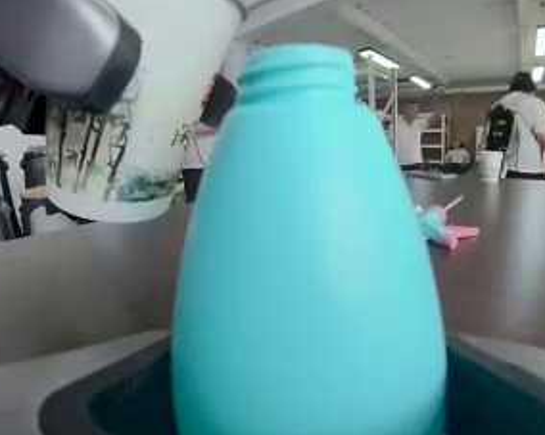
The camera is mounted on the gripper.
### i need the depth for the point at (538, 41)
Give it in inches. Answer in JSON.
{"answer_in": 84}

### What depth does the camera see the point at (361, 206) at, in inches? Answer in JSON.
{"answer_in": 2}

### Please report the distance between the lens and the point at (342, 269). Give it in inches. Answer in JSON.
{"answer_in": 2}

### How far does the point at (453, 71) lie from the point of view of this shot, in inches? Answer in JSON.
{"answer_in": 158}

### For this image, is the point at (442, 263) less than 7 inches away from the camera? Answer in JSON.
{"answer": false}

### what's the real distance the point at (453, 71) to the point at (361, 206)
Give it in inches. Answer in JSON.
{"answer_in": 220}

